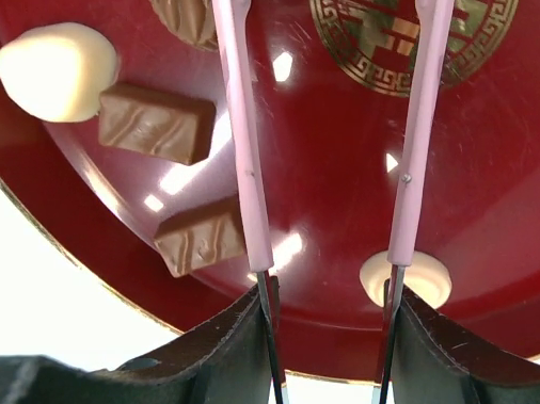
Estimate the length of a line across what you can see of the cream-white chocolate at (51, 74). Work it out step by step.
Real size: about 3.3 cm
Edges: (31, 114), (77, 24)
Apparent size = sqrt((77 - 31)^2 + (114 - 24)^2) = 101 px
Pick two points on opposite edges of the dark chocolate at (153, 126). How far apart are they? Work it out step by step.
Real size: about 2.2 cm
Edges: (148, 155), (161, 91)
Apparent size = sqrt((161 - 148)^2 + (155 - 91)^2) = 65 px
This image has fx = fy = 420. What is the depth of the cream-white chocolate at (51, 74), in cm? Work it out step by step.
Depth = focal length * real size / apparent size = 420 * 3.3 / 101 = 13.7 cm
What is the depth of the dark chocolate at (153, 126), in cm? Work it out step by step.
Depth = focal length * real size / apparent size = 420 * 2.2 / 65 = 14.2 cm
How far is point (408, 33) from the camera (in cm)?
14.2
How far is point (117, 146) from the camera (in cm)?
14.0
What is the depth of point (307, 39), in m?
0.143
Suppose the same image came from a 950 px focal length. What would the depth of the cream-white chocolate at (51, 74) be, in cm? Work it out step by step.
Depth = focal length * real size / apparent size = 950 * 3.3 / 101 = 31.0 cm
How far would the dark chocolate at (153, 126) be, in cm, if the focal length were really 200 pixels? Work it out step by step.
Depth = focal length * real size / apparent size = 200 * 2.2 / 65 = 6.8 cm
